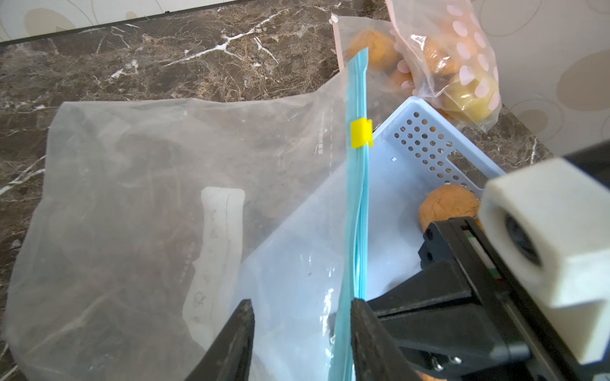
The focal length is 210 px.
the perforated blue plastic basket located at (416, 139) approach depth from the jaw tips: 0.27 meters
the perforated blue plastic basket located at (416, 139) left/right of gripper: right
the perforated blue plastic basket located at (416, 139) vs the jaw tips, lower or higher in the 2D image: higher
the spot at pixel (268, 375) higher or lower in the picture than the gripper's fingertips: lower
